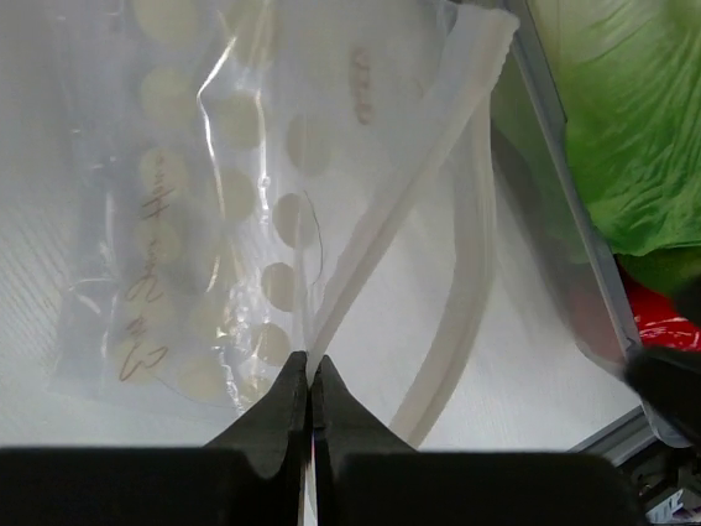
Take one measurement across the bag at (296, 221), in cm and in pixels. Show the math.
True span ≈ 22.1 cm
Opposite edges: (83, 221), (493, 221)
Span in the image = 493 − 83 = 410 px
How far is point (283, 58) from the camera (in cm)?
22.5
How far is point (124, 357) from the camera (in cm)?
24.1
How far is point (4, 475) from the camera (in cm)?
3.3
